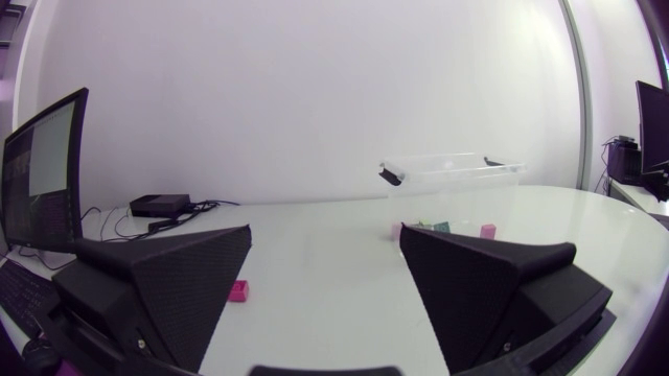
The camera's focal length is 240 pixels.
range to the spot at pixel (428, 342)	213 mm
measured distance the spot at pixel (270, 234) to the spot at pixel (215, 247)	519 mm
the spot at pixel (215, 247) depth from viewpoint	73 mm
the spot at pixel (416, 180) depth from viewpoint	339 mm
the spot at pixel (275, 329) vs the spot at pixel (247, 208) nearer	the spot at pixel (275, 329)
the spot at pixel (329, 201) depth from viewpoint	814 mm
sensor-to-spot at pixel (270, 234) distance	565 mm
